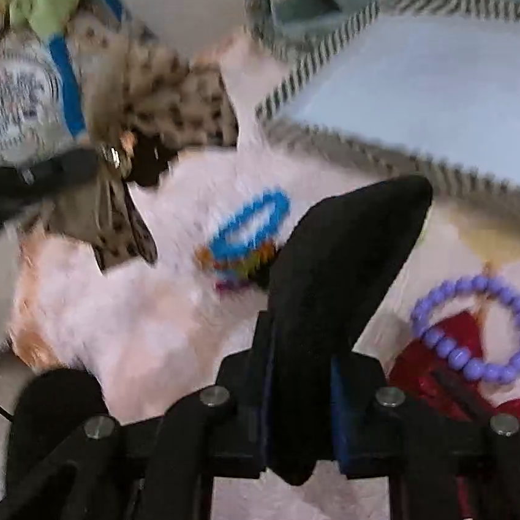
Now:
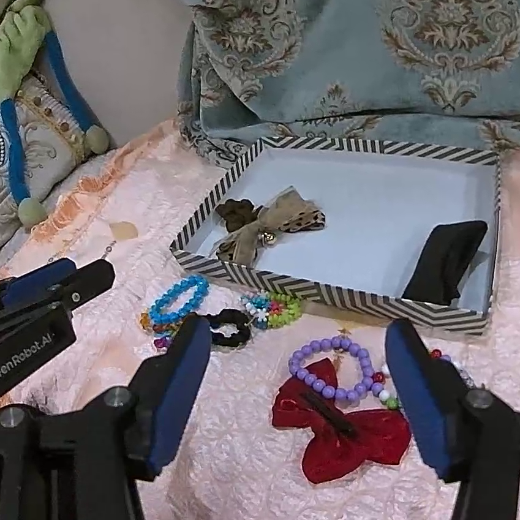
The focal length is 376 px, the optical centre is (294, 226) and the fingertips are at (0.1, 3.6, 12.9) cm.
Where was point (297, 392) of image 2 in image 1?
[426, 370]
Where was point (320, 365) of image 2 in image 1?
[456, 322]
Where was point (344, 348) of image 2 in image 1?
[492, 293]
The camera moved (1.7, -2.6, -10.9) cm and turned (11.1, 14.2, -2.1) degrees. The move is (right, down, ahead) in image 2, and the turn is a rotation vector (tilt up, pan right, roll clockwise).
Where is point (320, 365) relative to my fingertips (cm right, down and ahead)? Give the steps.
Same point in image 1: (456, 322)
Lens distortion: too large to triangulate
Depth by eye ≈ 28.5 cm
Right of the camera ≈ 2.0 cm
Down from the camera ≈ 11.1 cm
Offset = (right, down, depth) − fingertips = (2.0, 11.1, 28.5) − (0.1, 3.6, 12.9) = (1.9, 7.5, 15.6) cm
Between the fingers? no
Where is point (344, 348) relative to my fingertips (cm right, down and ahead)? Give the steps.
Same point in image 1: (492, 293)
Lens distortion: too large to triangulate
Depth by eye ≈ 29.8 cm
Right of the camera ≈ 4.1 cm
Down from the camera ≈ 10.1 cm
Offset = (right, down, depth) − fingertips = (4.1, 10.1, 29.8) − (0.1, 3.6, 12.9) = (4.0, 6.5, 16.9) cm
Between the fingers? no
